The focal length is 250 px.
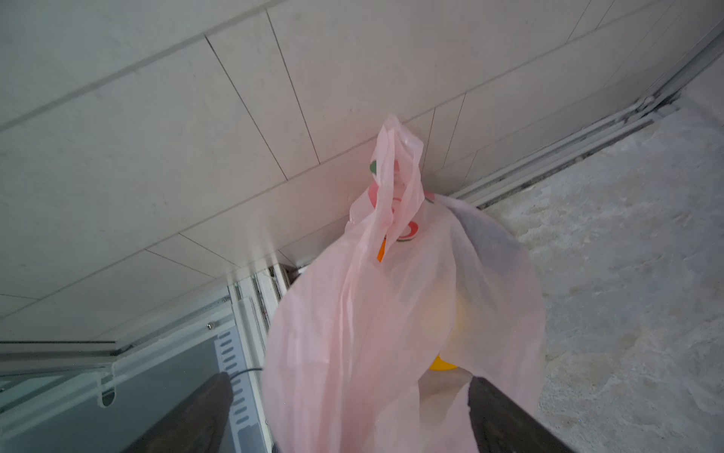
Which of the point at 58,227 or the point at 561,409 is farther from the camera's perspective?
the point at 561,409

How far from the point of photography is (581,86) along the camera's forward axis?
0.994 ft

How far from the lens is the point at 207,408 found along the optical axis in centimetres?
8.0

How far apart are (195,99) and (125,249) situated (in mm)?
168

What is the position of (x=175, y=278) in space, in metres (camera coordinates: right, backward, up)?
(-0.217, -0.313, -0.044)

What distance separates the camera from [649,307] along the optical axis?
323 millimetres

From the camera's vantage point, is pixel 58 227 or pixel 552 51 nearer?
pixel 58 227

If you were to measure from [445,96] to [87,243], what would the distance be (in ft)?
1.102

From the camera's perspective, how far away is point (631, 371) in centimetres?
30.5

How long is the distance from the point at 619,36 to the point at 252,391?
22.09 inches

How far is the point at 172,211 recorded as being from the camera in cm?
22.3

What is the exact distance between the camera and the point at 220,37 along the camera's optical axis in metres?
0.138

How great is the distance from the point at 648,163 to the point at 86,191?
0.667 m

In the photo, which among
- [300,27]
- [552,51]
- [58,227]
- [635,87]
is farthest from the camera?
[635,87]

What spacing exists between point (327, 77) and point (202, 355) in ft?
1.248

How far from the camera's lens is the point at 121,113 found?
14.7 centimetres

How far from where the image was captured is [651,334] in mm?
314

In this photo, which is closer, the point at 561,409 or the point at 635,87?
the point at 561,409

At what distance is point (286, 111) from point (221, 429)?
181mm

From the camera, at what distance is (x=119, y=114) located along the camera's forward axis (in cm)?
14.7

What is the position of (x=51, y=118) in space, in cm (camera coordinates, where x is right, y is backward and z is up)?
(-16.0, -13.5, 6.1)

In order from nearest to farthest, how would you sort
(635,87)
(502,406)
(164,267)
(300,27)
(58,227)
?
1. (502,406)
2. (300,27)
3. (58,227)
4. (164,267)
5. (635,87)

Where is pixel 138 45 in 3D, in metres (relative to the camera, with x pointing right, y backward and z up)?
(-0.105, -0.126, 0.090)
